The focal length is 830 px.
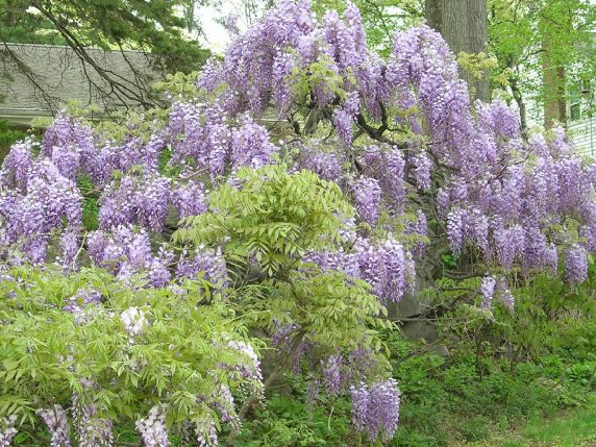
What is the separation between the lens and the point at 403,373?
7.99 m

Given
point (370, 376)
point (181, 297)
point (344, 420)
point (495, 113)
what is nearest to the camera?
point (181, 297)

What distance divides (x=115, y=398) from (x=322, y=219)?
65.6 inches

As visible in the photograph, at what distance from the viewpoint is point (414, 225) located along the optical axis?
6.98 m

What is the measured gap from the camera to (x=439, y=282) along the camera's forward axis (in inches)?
326

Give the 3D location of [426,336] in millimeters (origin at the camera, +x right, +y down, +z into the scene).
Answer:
(1434, 1259, 9309)

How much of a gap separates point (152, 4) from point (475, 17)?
432cm

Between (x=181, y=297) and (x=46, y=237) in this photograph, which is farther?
(x=46, y=237)

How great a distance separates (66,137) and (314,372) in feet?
8.94

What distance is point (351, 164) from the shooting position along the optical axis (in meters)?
6.59

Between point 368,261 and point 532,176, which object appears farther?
point 532,176

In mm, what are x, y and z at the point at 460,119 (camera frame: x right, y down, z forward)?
(1326, -851, 6954)

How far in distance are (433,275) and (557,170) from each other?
1666 millimetres

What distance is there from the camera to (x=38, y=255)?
5.48 m

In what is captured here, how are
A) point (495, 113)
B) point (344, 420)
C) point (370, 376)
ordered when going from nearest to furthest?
point (370, 376)
point (344, 420)
point (495, 113)

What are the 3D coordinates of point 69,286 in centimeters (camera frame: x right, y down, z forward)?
(-102, 28, 367)

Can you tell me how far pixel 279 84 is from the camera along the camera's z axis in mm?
6429

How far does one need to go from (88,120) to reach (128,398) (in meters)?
3.83

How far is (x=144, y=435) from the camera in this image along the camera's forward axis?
3337 mm

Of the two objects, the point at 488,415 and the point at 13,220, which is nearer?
the point at 13,220

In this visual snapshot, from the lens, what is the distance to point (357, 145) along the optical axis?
6.86m

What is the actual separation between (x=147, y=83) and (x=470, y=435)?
319 inches

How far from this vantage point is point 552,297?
8598 millimetres
